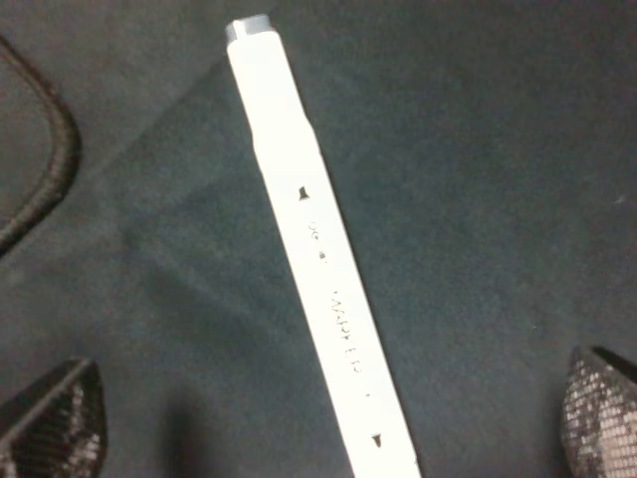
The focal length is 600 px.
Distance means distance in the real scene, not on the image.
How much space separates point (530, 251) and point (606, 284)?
21 millimetres

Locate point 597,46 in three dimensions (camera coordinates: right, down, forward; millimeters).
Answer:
(74, -51, 158)

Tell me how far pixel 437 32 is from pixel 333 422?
0.105 metres

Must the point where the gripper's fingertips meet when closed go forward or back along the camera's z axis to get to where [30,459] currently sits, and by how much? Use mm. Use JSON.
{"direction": "back", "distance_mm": 29}

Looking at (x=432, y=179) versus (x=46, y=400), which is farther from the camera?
(x=432, y=179)

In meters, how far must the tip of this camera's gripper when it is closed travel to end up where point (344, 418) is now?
0.033

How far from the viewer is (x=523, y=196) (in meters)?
0.155

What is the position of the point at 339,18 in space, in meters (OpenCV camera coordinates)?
(0.006, -0.061, 0.163)

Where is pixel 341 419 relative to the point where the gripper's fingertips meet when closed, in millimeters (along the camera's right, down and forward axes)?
(2, 13, 31)

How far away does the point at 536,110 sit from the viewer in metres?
0.157

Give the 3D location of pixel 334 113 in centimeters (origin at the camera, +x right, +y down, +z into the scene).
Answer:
(0.5, -3.5, 15.9)

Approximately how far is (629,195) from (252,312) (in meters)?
0.102

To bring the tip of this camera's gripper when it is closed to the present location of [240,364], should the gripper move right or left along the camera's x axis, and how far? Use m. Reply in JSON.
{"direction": "left", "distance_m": 0.024}

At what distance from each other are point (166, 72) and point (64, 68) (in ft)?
0.092

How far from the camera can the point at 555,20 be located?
15.9 cm

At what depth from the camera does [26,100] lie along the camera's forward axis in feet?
0.534

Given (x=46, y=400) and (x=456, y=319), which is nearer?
(x=46, y=400)

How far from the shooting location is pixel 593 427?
0.111 metres

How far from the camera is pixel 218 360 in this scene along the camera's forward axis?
0.151m

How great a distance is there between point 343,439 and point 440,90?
9.4cm

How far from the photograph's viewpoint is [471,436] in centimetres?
15.2

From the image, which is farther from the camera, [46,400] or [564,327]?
[564,327]

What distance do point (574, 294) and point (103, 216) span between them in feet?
0.406

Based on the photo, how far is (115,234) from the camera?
157 mm

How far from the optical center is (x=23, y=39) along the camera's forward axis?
0.164 meters
